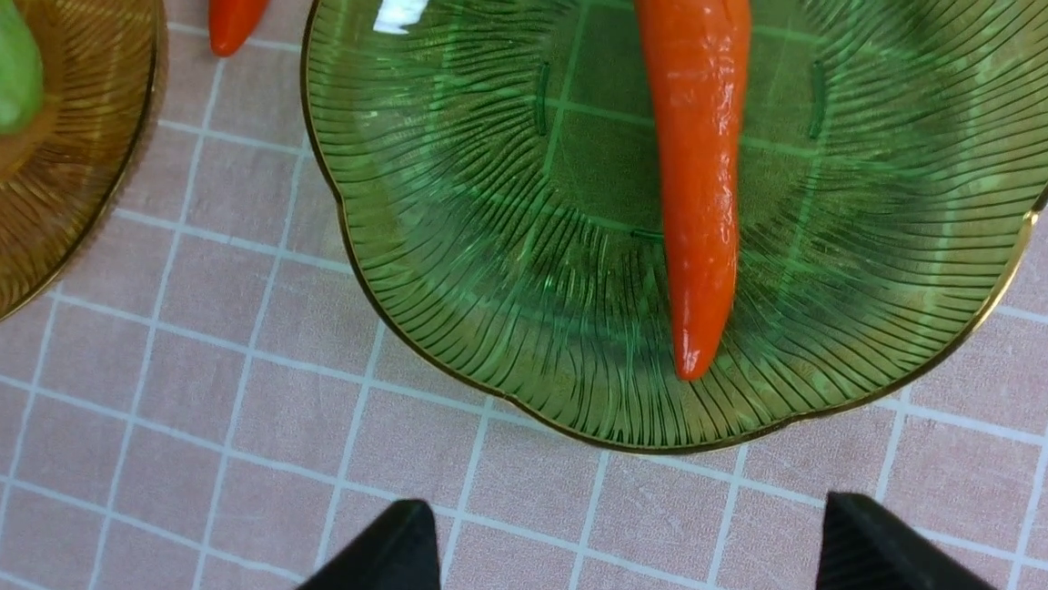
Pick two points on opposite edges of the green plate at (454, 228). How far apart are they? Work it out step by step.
Actual size ≈ 22.2 cm
Edges: (341, 226), (1032, 226)
Size in pixels = 1032 - 341 = 691 px
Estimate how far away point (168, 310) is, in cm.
33.6
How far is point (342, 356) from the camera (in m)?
0.322
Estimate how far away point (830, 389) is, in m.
0.265
